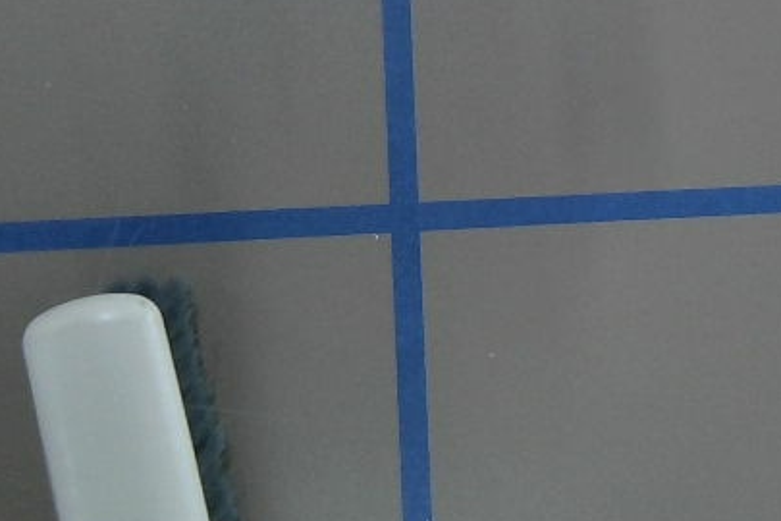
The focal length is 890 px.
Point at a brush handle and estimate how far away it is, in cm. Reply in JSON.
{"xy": [120, 460], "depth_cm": 24.0}
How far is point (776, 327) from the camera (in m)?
0.310
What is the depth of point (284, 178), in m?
0.297
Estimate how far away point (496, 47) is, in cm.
30.3
